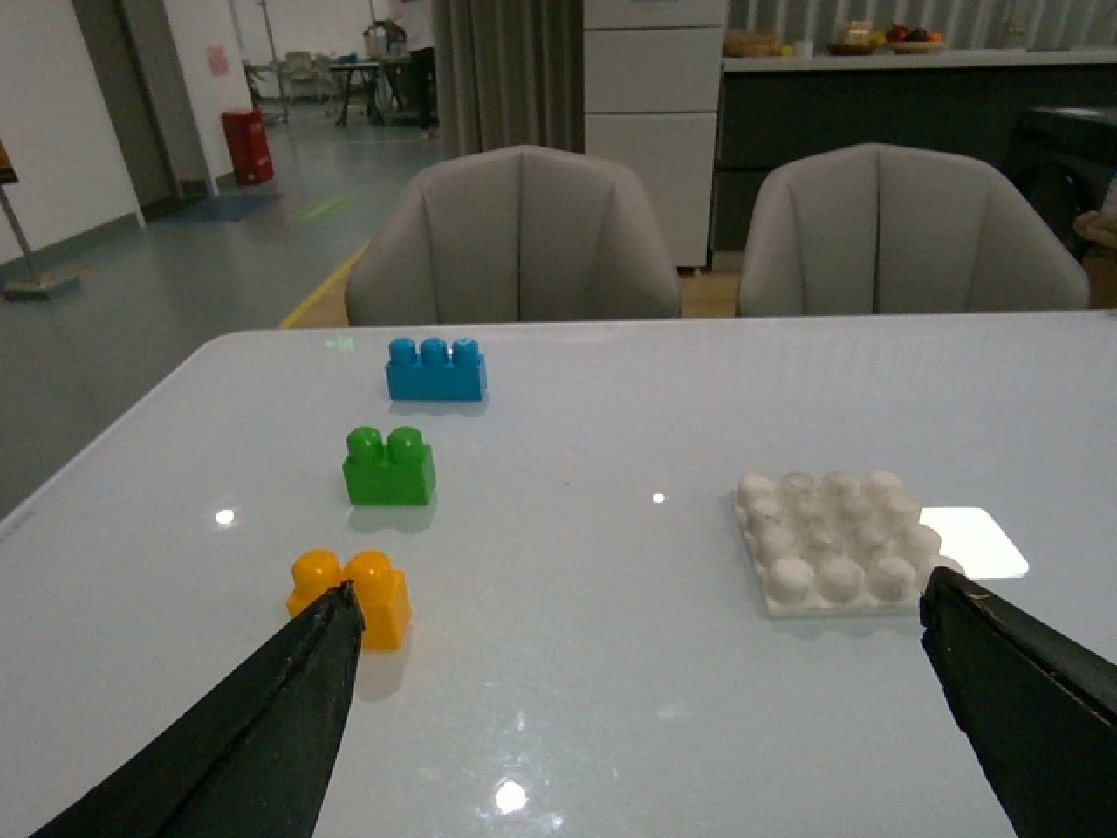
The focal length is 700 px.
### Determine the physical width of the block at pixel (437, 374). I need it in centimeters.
6.2 centimeters

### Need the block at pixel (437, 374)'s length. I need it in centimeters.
10.1 centimeters

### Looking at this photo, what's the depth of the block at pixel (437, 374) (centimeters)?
70.6 centimeters

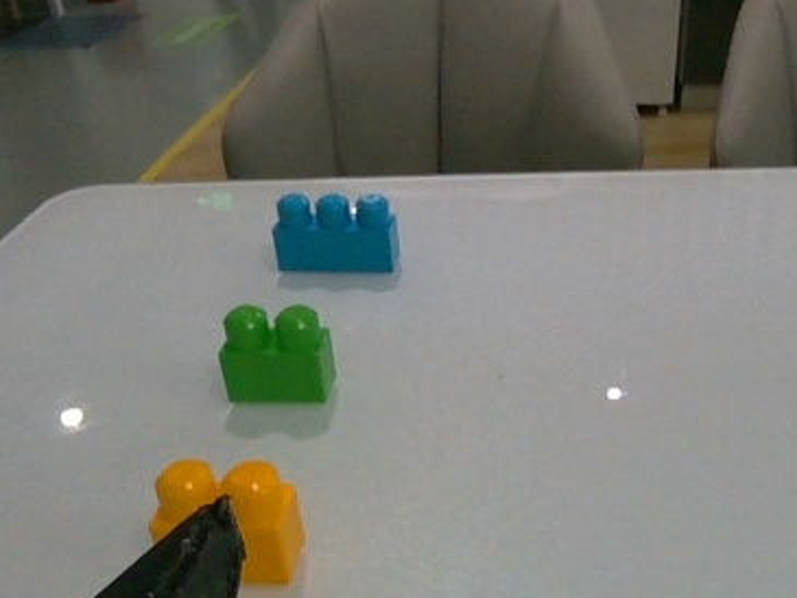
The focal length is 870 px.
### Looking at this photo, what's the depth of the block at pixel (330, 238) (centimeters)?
70.5 centimeters

